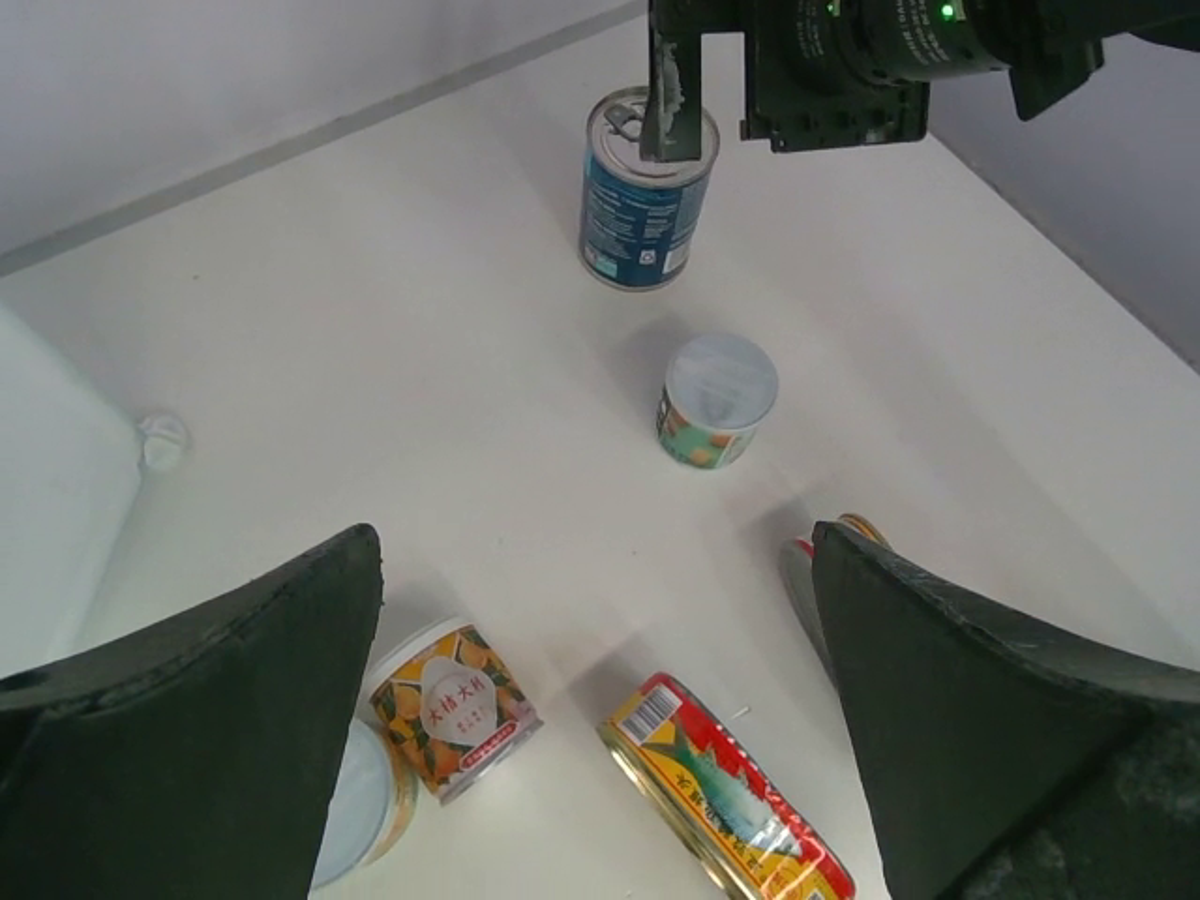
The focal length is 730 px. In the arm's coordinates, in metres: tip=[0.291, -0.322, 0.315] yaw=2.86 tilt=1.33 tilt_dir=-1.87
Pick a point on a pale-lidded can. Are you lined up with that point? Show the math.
Pale-lidded can: pixel (443, 694)
Where the gripper would land if lowered vertically: (556, 712)
Error right in the picture: about -0.058 m
Error up in the picture: about 0.001 m
Picture right, in the arm's axes = (cos(yaw), sin(yaw)) = (cos(2.86), sin(2.86)) = (-0.961, 0.278)
Picture up, in the arm's axes = (-sin(yaw), cos(yaw)) = (-0.278, -0.961)
Move = error right * picture right + error up * picture up = -0.058 * (-0.961, 0.278) + 0.001 * (-0.278, -0.961) = (0.055, -0.017) m
New position = tip + move = (0.291, -0.322) + (0.055, -0.017) = (0.346, -0.339) m
Length of the move = sqrt(0.055^2 + (-0.017)^2) = 0.058 m
Lined up (within 0.02 m)? 0.058 >= 0.02, so no
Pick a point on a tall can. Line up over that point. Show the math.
Tall can: pixel (640, 216)
Where the gripper would land if lowered vertically: (556, 712)
Error right in the picture: about 0.044 m
Error up in the picture: about 0.294 m
Picture right, in the arm's axes = (cos(yaw), sin(yaw)) = (cos(2.86), sin(2.86)) = (-0.961, 0.278)
Picture up, in the arm's axes = (-sin(yaw), cos(yaw)) = (-0.278, -0.961)
Move = error right * picture right + error up * picture up = 0.044 * (-0.961, 0.278) + 0.294 * (-0.278, -0.961) = (-0.124, -0.270) m
New position = tip + move = (0.291, -0.322) + (-0.124, -0.270) = (0.167, -0.592) m
Length of the move = sqrt((-0.124)^2 + (-0.270)^2) = 0.297 m
Already lined up (within 0.02 m)? 0.297 >= 0.02, so no
